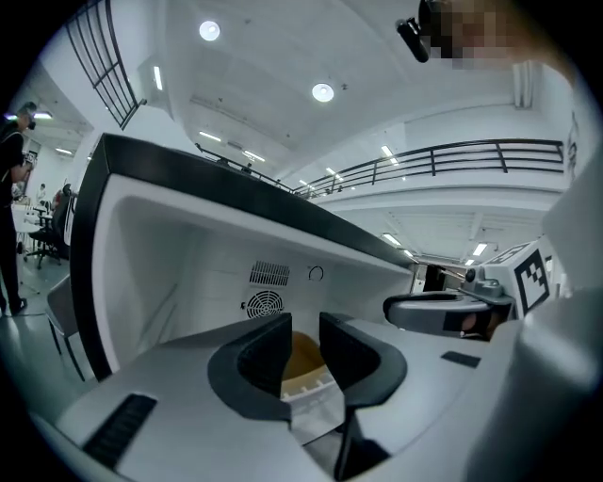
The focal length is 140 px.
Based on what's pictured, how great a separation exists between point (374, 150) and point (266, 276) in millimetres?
4375

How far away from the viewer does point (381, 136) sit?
298.2cm

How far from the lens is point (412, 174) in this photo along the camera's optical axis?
2218mm

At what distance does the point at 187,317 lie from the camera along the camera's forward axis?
0.695ft

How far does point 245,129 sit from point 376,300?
6790mm

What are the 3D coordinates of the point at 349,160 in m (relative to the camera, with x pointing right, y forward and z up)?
(1.356, 3.791, 2.440)

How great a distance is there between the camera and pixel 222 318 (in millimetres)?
253

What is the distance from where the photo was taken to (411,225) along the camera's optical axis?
9.836 feet

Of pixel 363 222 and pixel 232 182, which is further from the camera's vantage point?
pixel 363 222

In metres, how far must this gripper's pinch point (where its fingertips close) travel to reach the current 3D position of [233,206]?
0.094

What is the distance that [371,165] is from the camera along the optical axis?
301.4 cm

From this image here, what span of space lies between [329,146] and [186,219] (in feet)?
17.424

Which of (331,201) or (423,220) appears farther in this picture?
(331,201)

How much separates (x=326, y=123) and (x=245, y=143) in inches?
147.35

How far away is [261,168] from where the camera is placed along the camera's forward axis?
5.933 m

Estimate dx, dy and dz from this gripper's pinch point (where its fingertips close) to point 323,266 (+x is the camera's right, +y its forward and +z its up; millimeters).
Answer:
(46, 263, -12)

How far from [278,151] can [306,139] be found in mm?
1530

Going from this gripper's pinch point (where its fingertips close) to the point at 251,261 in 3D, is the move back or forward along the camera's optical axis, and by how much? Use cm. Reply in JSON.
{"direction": "forward", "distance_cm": 16.8}

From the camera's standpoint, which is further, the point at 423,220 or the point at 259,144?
the point at 259,144

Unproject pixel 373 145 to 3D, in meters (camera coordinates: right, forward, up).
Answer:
(1.904, 3.205, 2.641)

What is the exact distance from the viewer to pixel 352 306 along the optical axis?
0.307 meters

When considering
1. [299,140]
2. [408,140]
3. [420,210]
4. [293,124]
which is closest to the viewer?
[420,210]

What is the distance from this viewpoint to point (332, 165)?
4256 millimetres

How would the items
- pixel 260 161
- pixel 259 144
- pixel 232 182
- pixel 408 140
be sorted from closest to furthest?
pixel 232 182 < pixel 408 140 < pixel 259 144 < pixel 260 161

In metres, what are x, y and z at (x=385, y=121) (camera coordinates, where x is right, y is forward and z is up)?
(2.140, 2.734, 3.140)

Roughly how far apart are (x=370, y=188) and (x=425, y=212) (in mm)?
1167

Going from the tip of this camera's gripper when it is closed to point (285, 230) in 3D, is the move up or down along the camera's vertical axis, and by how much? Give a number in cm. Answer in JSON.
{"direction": "up", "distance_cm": 6.1}
